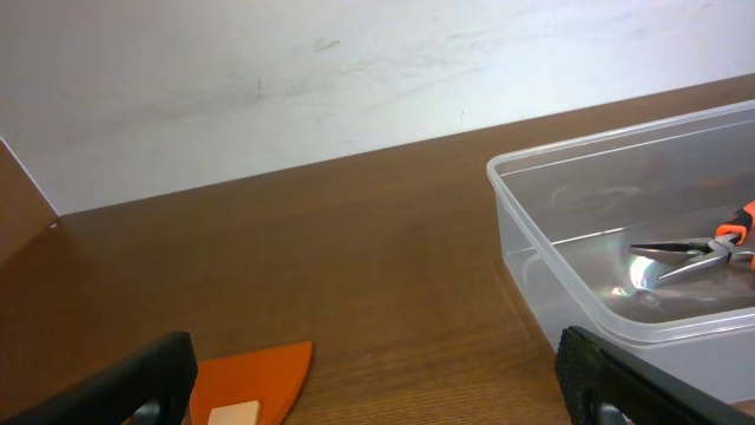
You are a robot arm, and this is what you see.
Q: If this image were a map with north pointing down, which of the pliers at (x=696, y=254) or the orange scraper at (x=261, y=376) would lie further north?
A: the orange scraper
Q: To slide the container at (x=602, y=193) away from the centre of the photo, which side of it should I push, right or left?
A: left
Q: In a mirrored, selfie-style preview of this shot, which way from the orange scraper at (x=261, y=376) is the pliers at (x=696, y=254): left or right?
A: left
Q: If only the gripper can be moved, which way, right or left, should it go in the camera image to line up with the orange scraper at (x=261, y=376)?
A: left
